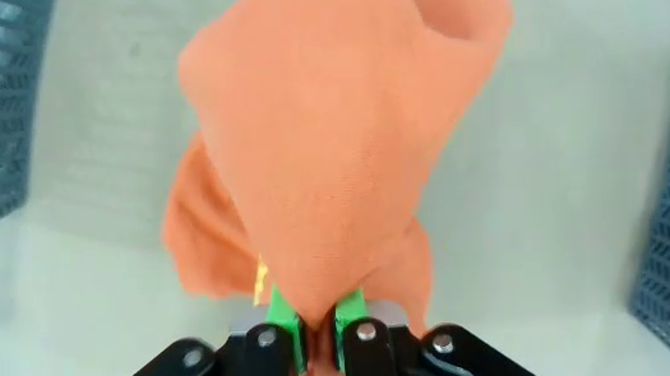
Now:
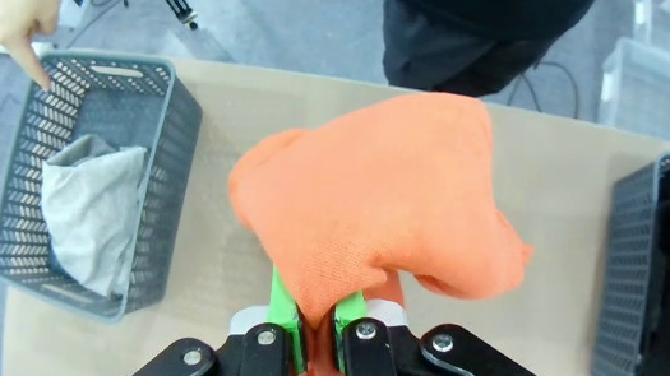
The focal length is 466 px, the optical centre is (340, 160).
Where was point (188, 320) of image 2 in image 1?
[64, 231]
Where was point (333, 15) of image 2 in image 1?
out of view
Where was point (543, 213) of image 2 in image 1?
[593, 76]
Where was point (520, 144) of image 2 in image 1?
out of view
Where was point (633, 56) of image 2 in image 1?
out of view
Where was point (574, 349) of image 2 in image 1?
[615, 274]
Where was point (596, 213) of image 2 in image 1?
[658, 87]
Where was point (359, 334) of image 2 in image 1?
on the gripper
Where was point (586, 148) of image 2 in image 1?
out of view
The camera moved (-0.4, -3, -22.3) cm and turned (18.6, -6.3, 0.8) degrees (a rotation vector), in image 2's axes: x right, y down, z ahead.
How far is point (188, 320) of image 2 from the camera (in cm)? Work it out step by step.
Match in image 1: (64, 231)
Lens distortion: too large to triangulate
Depth by eye ≈ 55.9 cm
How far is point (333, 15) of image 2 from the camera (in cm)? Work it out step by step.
Match in image 1: out of view, so can't triangulate
Depth by eye ≈ 159.3 cm
